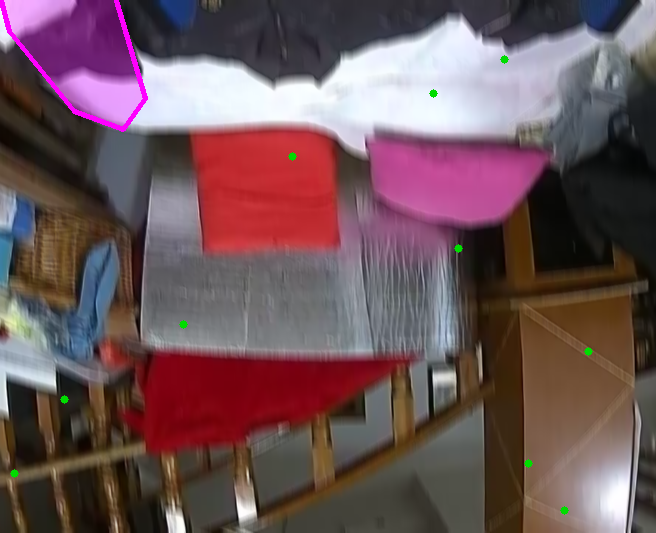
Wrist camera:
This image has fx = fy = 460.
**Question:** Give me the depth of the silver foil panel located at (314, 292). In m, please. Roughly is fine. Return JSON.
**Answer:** {"value_m": 1.3}

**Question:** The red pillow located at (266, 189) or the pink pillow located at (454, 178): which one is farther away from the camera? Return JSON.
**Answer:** {"value": "red pillow"}

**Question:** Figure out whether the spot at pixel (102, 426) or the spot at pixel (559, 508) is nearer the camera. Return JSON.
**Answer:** {"value": "spot at pixel (559, 508)"}

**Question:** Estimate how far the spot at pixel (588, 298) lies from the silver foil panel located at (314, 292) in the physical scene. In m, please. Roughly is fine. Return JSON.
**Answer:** {"value_m": 0.8}

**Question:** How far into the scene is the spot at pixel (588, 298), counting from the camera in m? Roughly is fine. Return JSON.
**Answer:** {"value_m": 1.1}

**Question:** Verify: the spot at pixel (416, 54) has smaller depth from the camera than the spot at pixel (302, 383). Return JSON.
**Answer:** {"value": true}

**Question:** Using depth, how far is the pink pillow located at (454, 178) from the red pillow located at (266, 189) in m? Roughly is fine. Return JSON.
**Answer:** {"value_m": 0.5}

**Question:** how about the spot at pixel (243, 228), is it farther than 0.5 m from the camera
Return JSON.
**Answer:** {"value": true}

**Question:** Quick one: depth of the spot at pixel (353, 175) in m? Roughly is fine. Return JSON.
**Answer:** {"value_m": 1.3}

